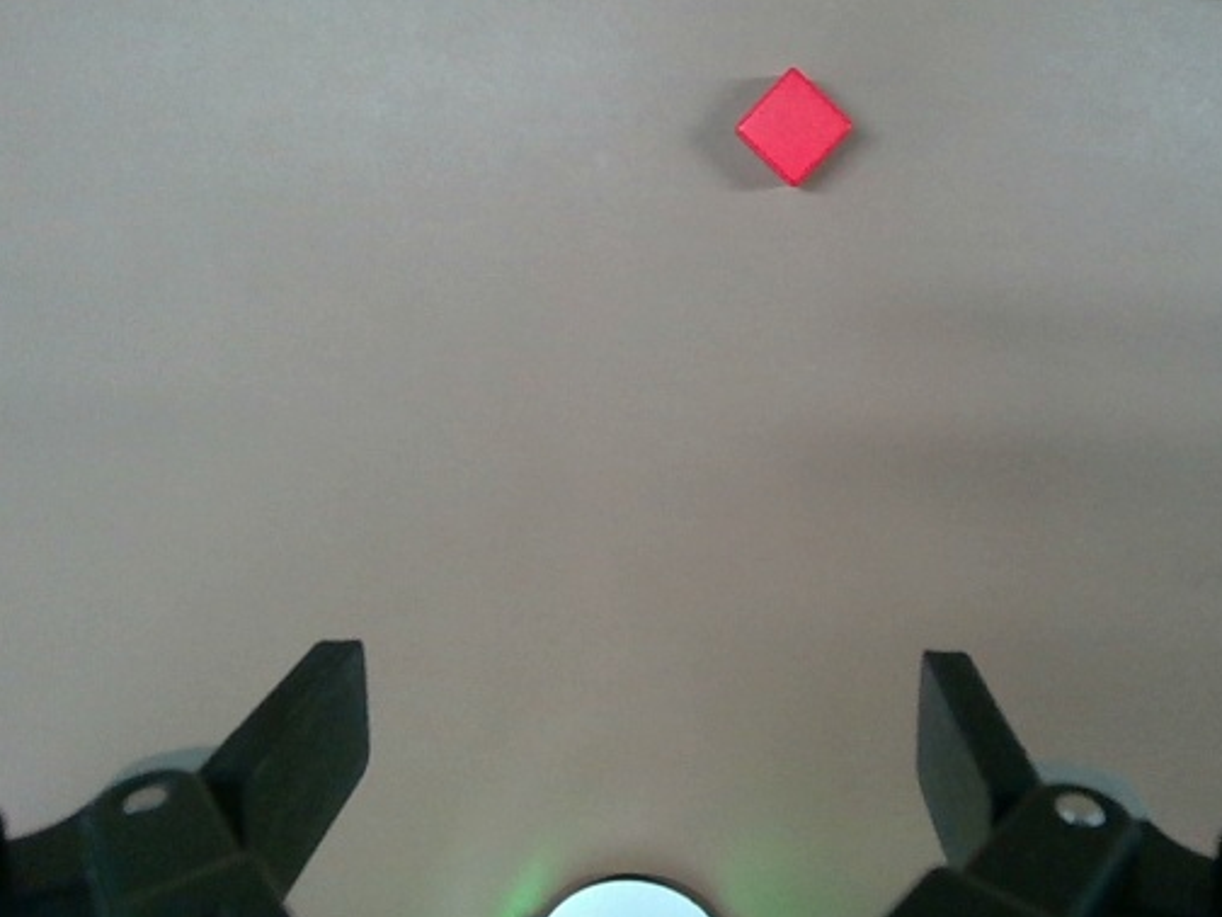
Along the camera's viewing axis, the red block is 54 centimeters out.
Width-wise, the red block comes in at 5 centimeters.
